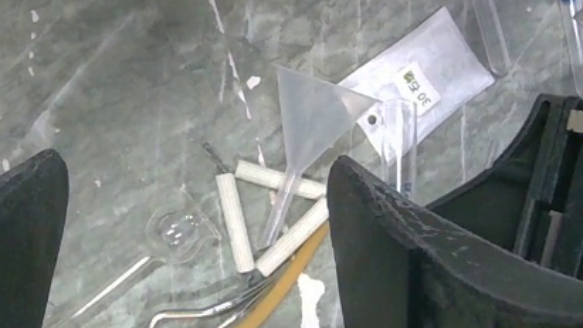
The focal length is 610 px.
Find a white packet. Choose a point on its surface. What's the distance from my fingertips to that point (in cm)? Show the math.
Where the fingertips would meet: at (195, 164), depth: about 14.9 cm
White packet: at (429, 70), depth: about 38.6 cm
Ahead = object depth - fingertip depth = 38.6 - 14.9 = 23.7 cm
Right of the fingertips: about 13.7 cm
Down from the fingertips: about -3.1 cm
Total distance = sqrt(ahead^2 + right^2 + down^2) = sqrt(23.7^2 + 13.7^2 + (-3.1)^2) = 27.5 cm
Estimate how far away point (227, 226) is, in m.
0.338
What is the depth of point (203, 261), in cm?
34.0
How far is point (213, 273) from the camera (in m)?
0.340
